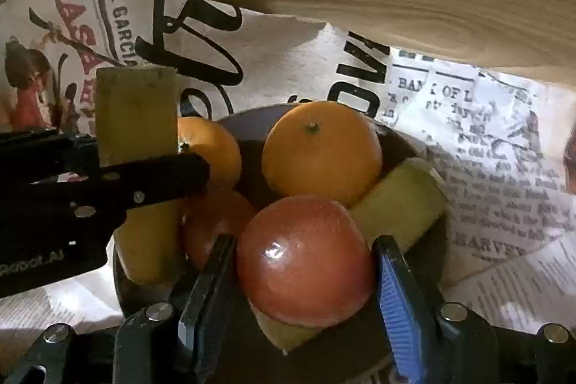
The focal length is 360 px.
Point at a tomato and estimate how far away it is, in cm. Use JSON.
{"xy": [305, 269], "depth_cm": 9.7}
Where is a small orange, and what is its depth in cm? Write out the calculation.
Position in the image: (324, 147)
Endpoints: (265, 141), (381, 161)
Apparent size = sqrt((381 - 265)**2 + (161 - 141)**2) = 118 px
Actual size ~ 6.2 cm
Distance from the camera = focal length * actual size / apparent size = 360 * 6.2 / 118 = 18.9 cm
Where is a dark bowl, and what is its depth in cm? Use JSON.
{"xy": [352, 349], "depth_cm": 14.5}
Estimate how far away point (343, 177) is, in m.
0.174
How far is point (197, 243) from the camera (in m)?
0.160
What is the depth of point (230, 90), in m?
0.281
